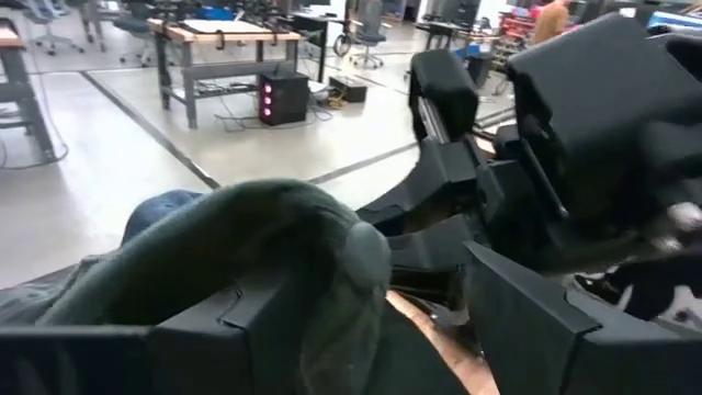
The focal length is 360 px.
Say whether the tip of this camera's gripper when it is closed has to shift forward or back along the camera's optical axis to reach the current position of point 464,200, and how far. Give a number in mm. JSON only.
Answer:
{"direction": "forward", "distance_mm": 50}

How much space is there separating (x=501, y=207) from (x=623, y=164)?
47mm

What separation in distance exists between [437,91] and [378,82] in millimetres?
5372

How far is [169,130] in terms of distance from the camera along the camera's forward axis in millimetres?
3198

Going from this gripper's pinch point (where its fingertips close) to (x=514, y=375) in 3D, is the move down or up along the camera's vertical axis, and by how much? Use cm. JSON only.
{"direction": "down", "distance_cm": 1.9}

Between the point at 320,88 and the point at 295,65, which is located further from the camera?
the point at 320,88

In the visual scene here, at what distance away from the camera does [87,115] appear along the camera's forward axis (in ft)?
10.519

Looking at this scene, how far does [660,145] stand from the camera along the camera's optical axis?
3.46 inches

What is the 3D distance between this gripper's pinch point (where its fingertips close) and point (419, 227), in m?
0.062

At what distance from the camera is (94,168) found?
2.531 m

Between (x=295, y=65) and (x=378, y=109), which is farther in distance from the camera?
(x=378, y=109)

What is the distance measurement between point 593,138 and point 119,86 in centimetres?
482.8

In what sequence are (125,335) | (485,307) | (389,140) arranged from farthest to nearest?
(389,140) → (485,307) → (125,335)

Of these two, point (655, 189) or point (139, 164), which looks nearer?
point (655, 189)

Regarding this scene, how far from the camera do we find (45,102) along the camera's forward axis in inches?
129.95

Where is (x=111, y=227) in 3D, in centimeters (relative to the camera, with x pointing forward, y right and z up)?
(204.2, -140.4, -15.9)

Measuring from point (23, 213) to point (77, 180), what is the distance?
401mm

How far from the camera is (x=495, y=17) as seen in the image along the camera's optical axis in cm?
502.4

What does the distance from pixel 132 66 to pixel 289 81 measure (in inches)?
101.37

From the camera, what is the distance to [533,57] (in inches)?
4.39

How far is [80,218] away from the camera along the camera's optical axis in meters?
2.069

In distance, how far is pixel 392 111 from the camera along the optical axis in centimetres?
446.9

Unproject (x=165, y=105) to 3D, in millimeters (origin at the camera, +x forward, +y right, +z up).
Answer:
(3555, -1897, 951)

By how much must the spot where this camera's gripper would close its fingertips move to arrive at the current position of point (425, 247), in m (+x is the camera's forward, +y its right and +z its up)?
(0.038, 0.020, -0.001)

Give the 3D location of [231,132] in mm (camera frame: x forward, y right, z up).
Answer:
(3349, -1146, 643)

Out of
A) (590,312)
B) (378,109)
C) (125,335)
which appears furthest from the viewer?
(378,109)

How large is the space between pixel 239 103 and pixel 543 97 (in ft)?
13.520
